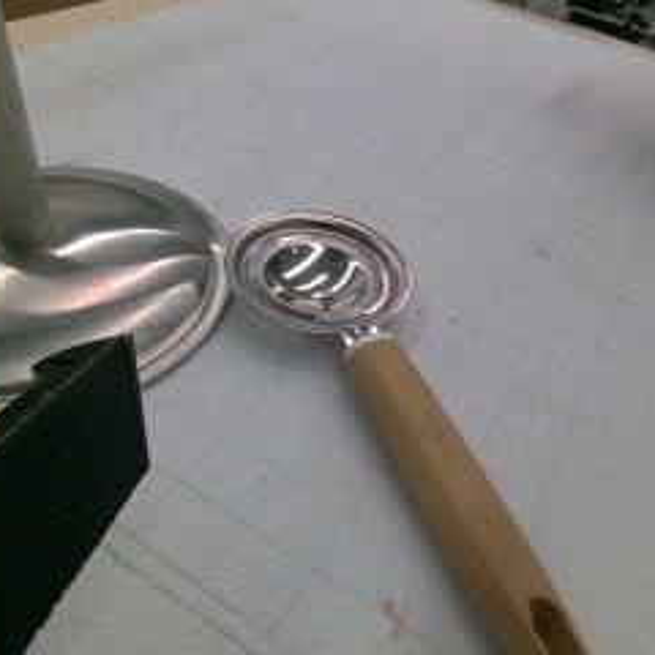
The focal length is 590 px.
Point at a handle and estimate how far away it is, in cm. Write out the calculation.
Position in the image: (478, 536)
Edge pixels: (429, 522), (489, 485)
Size in the image = √((489 - 429)² + (522 - 485)²) = 70 px
True size ≈ 2.0 cm
Depth = focal length · true size / size in the image = 590 · 2.0 / 70 = 16.9 cm
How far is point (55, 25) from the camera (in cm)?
40.2
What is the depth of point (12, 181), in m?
0.20
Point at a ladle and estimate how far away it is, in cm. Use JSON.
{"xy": [315, 268], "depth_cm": 23.9}
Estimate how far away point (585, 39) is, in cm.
56.6
